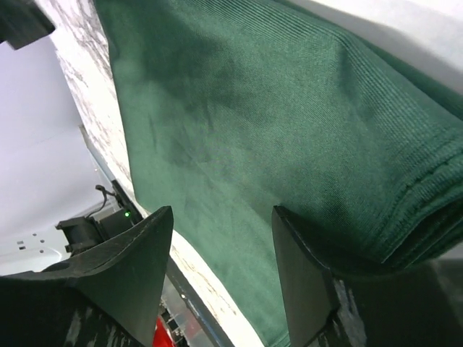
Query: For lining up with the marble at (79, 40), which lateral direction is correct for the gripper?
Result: Left
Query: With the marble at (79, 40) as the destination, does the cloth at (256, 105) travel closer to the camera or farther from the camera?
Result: Farther
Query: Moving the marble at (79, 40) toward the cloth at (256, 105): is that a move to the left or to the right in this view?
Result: Right
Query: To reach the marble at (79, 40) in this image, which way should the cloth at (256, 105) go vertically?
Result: Up
